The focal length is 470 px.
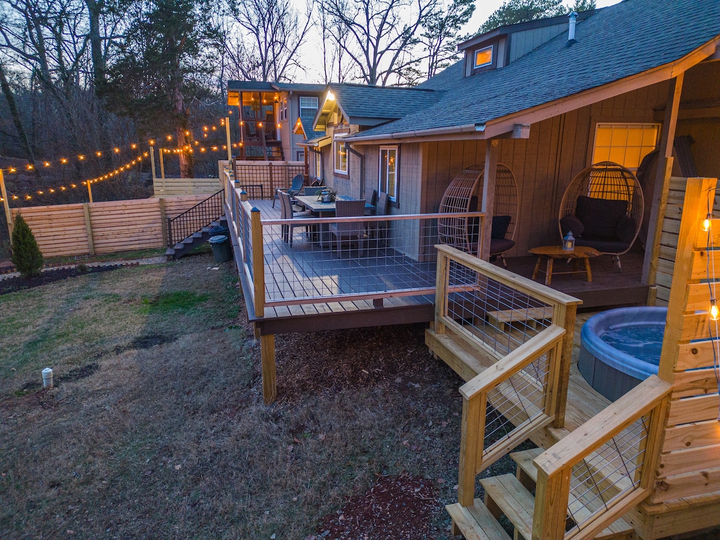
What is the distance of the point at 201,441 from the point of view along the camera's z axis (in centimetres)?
467

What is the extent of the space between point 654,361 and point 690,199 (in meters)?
2.17

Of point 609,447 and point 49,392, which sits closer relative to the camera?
point 609,447

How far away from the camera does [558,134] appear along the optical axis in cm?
698

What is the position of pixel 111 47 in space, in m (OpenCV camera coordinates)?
(-10.61, -9.54, 20.16)

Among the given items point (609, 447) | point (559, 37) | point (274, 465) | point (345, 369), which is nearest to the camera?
point (609, 447)

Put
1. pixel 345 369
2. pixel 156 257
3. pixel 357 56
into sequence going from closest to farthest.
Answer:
1. pixel 345 369
2. pixel 156 257
3. pixel 357 56

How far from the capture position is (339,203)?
25.0ft

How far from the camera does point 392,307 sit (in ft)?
17.1

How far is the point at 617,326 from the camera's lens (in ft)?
14.9

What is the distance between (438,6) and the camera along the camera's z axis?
2423 cm

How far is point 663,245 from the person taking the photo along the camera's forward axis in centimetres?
528

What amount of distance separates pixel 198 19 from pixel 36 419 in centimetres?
1964

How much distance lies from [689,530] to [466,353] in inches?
88.8

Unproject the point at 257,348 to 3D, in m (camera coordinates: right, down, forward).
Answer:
(-1.48, 1.12, 6.76)

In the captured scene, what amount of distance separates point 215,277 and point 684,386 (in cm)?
1002

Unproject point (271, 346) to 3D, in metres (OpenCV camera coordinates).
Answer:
(-0.95, 0.82, 5.05)

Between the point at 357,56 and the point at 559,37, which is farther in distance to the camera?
the point at 357,56

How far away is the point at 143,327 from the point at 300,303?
433 centimetres

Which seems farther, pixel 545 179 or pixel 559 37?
pixel 559 37

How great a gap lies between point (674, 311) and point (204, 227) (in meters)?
13.9

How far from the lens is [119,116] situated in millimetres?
19578

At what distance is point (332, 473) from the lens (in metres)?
4.11
